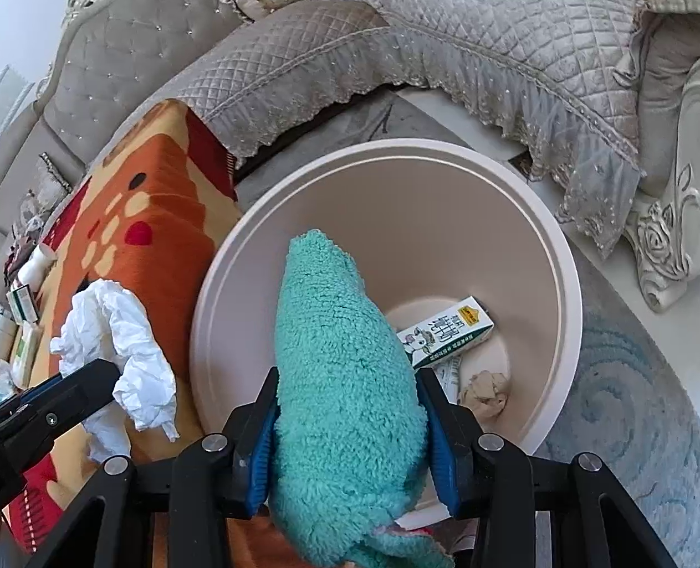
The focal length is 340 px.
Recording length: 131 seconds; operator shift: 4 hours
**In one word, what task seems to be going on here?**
Tidying

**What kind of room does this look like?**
A living room

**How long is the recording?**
The recording is 131 seconds long.

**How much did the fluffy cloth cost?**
Can't tell from the photo

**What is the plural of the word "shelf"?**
The plural of "shelf" is "shelves".

**Tell me the distance from the camera to point [71, 294]. Answer in centimetres. Just the number.**
26

